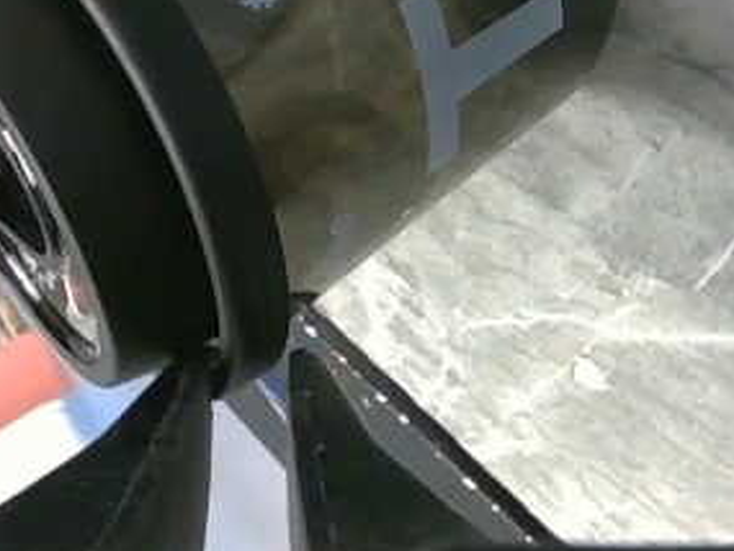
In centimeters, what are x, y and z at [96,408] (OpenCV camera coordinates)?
(-21.7, 10.6, 80.0)

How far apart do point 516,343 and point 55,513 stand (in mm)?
187

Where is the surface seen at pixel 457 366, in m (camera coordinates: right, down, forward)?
(0.025, 0.026, 0.291)

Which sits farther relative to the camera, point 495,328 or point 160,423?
point 495,328

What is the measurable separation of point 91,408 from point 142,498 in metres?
0.767

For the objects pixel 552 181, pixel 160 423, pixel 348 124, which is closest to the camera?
pixel 160 423

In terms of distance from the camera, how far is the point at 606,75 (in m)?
0.189

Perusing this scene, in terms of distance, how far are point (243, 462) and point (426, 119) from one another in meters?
0.387

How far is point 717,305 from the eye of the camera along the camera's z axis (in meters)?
0.197

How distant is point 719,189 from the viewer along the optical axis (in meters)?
0.182

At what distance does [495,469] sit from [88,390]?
558mm

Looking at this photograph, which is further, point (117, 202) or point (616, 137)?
point (616, 137)

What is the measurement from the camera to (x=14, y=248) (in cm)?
15.5

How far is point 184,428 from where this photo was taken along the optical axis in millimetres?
111

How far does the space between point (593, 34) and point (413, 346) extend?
0.484ft

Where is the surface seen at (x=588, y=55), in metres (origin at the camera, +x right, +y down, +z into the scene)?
(0.038, -0.038, 0.179)

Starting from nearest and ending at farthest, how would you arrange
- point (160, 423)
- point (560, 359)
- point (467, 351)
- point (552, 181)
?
1. point (160, 423)
2. point (552, 181)
3. point (560, 359)
4. point (467, 351)

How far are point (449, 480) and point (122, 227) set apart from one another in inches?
8.96

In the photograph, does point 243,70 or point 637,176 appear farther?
point 637,176

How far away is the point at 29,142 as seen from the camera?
115mm

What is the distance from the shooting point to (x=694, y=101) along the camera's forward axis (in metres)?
0.176

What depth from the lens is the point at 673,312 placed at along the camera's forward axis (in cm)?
20.8

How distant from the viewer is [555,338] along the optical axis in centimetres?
24.5
